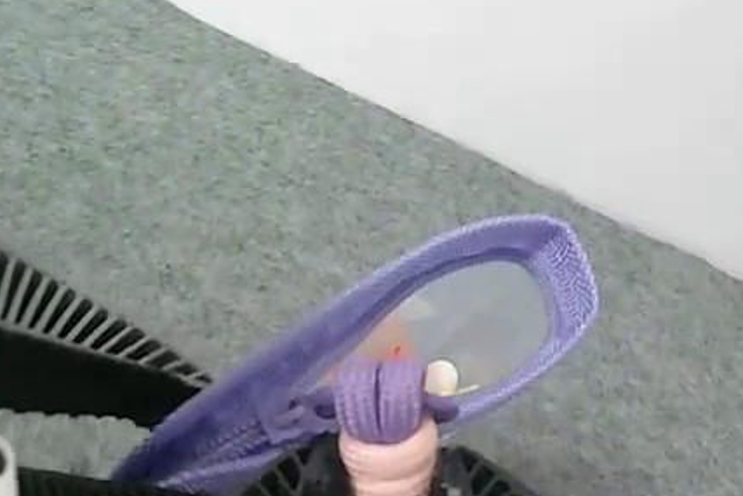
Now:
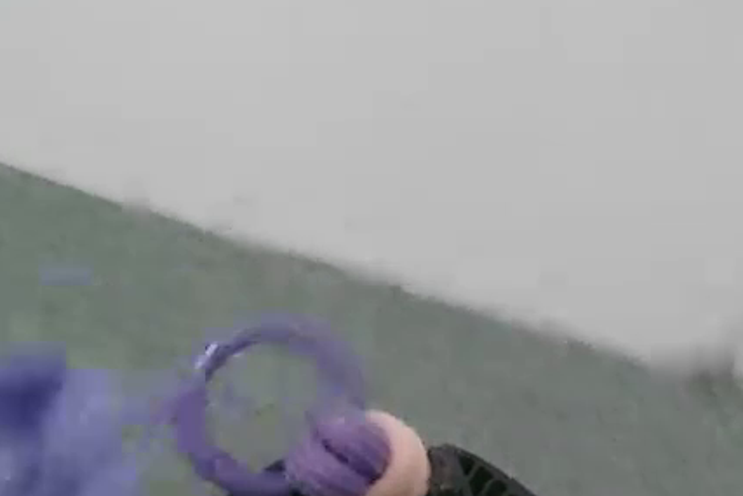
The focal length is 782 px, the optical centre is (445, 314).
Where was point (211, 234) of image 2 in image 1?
[618, 217]
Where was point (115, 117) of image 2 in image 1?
[568, 122]
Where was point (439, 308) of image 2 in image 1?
out of view
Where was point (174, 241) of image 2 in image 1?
[592, 219]
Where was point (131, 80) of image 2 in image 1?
[587, 95]
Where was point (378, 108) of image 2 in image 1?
out of view
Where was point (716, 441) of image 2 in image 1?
out of view
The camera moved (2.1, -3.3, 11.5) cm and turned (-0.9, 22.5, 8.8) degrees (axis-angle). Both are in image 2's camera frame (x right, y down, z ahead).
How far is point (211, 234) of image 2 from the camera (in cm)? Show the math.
Match in image 1: (618, 217)
Lens distortion: small
Without the rotation = (618, 217) rotated by (0.9, -22.5, -8.8) degrees = (290, 203)
Disparity in x = 290 − 211 = 79 px
Pixels from centre = 290 − 445 = -155 px
Depth = (focal length × move right − pixels from centre × move ahead) ÷ disparity = (782 × 2.1 − (-155) × 11.5) ÷ 79 = (1642.2 − (-1782.5)) ÷ 79 = 3424.7 ÷ 79 = 43.4 cm
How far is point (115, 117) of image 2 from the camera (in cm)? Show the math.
Match in image 1: (568, 122)
Lens distortion: small
Without the rotation = (568, 122) rotated by (0.9, -22.5, -8.8) degrees = (224, 111)
Disparity in x = 224 − 115 = 109 px
Pixels from centre = 224 − 445 = -221 px
Depth = (focal length × move right − pixels from centre × move ahead) ÷ disparity = (782 × 2.1 − (-221) × 11.5) ÷ 109 = (1642.2 − (-2541.5)) ÷ 109 = 4183.7 ÷ 109 = 38.4 cm
